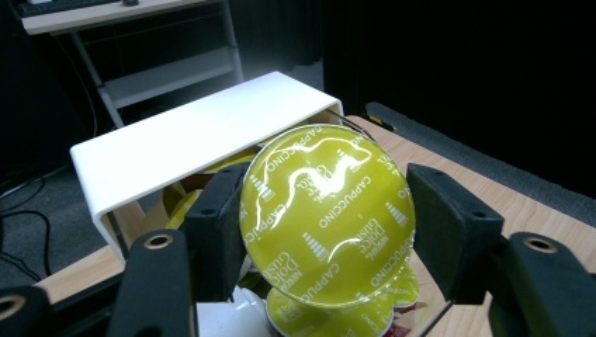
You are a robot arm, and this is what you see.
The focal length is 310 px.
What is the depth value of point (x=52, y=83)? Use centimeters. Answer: 118.0 cm.
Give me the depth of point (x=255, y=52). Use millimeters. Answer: 2070 mm.
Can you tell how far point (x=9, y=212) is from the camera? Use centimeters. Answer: 138.2 cm.
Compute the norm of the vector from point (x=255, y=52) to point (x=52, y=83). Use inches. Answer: 47.3 in.
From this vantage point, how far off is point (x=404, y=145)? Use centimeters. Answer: 55.7 cm.
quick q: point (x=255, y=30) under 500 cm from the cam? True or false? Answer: True.
